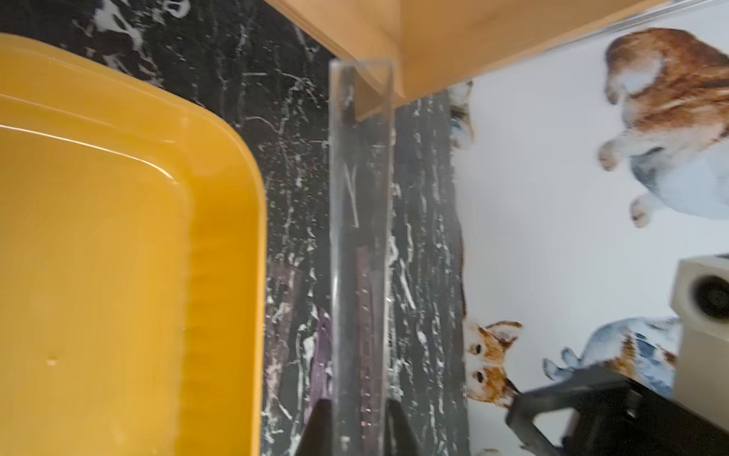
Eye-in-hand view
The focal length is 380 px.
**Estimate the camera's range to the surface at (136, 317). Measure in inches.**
8.8 in

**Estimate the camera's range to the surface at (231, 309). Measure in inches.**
9.1 in

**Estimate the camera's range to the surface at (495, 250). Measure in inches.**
28.4 in

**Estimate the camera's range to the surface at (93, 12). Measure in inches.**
8.5 in

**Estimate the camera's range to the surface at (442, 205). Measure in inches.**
26.2 in

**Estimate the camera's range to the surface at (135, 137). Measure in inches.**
8.4 in

